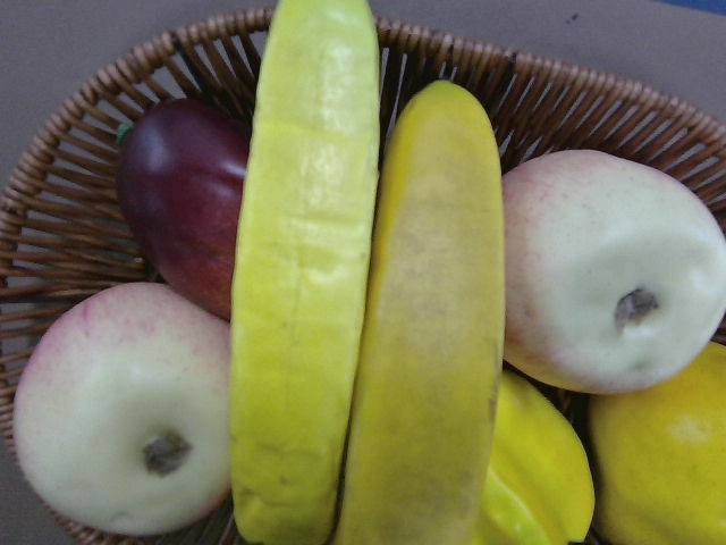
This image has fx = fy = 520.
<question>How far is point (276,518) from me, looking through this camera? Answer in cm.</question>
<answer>14.3 centimeters.</answer>
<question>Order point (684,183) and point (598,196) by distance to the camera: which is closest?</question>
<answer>Point (598,196).</answer>
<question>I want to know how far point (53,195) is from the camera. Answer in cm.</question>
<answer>18.4 centimeters.</answer>
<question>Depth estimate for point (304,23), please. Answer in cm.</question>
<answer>13.4 centimeters.</answer>
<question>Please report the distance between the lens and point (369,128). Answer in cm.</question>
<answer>13.3 centimeters.</answer>
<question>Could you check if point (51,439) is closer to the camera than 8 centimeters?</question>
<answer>No.</answer>
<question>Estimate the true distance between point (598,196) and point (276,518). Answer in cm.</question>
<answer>12.7 centimeters.</answer>
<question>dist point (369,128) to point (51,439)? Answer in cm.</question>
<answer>12.4 centimeters.</answer>
